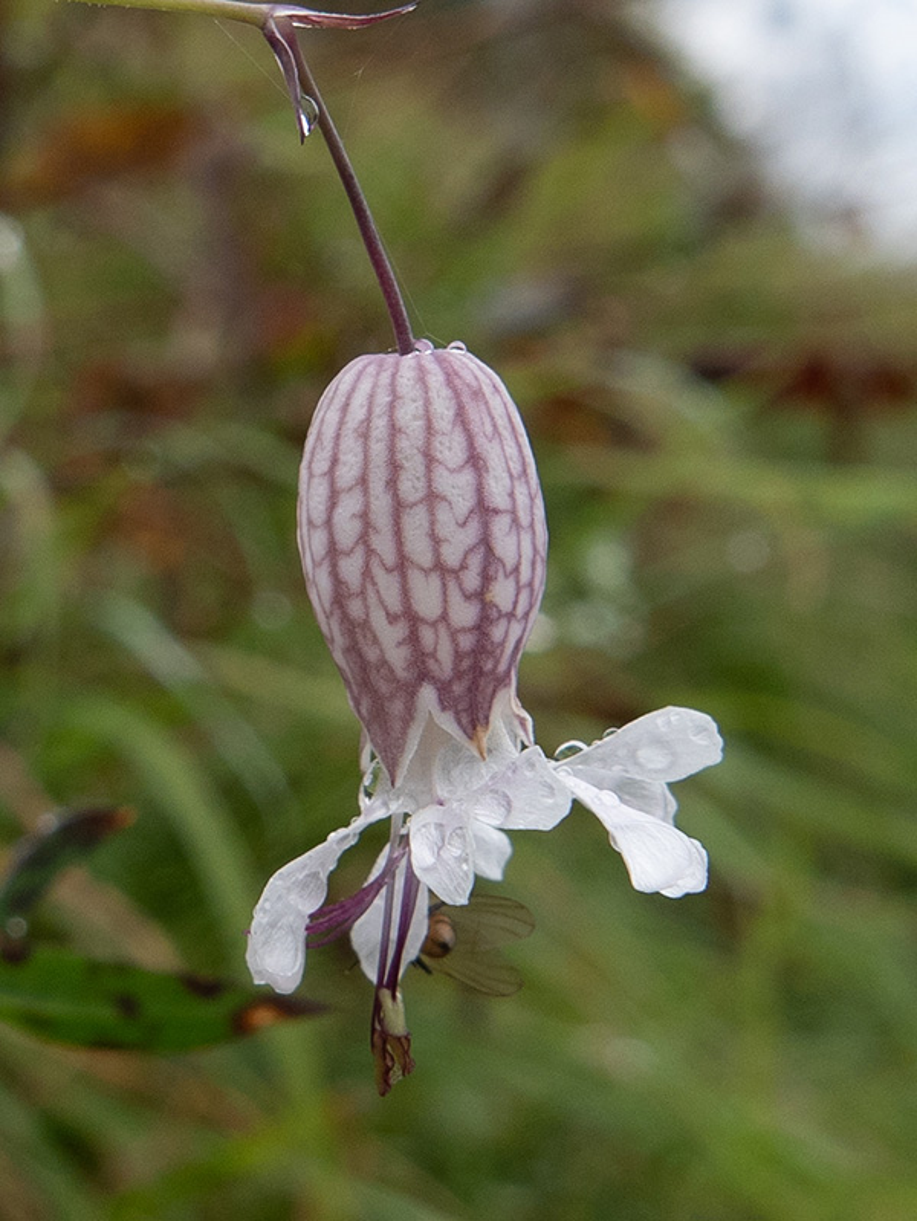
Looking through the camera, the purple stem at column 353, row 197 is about 78 mm away.
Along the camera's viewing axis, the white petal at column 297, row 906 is 75 mm out.
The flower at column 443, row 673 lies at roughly 82 mm from the camera.
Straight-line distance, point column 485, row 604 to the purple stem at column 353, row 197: 17 mm.
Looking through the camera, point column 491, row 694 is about 82 mm away.
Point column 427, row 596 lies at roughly 81 mm from the camera.
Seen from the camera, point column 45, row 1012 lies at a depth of 88 mm.
